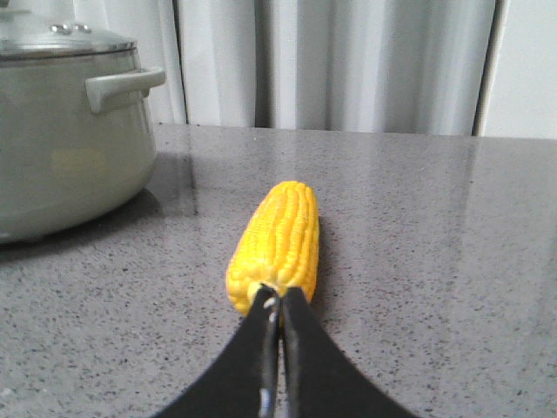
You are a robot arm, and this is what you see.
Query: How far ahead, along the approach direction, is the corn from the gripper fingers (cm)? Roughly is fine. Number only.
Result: 11
